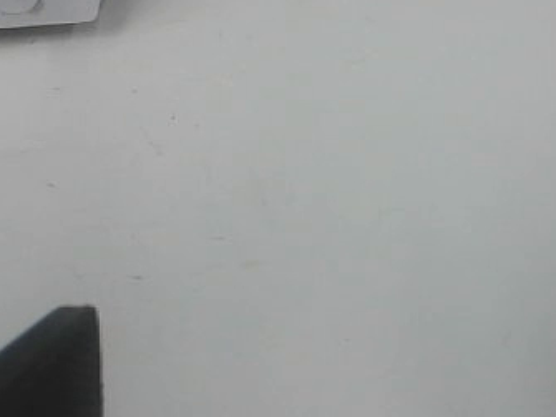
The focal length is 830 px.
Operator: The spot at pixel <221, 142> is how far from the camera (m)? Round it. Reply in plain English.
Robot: The spot at pixel <221, 142> has a depth from the camera of 0.47m.
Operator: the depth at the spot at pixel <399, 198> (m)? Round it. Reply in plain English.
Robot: From the lens, the spot at pixel <399, 198> is about 0.44m away.
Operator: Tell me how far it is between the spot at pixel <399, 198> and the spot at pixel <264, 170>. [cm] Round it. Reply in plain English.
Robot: Taking depth into account, the spot at pixel <399, 198> and the spot at pixel <264, 170> are 8cm apart.
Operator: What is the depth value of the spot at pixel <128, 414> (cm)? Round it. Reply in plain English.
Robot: The spot at pixel <128, 414> appears at a camera distance of 38cm.
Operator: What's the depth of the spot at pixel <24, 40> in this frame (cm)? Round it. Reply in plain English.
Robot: The z-distance from the camera to the spot at pixel <24, 40> is 54cm.
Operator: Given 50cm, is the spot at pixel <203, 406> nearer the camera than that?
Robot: yes
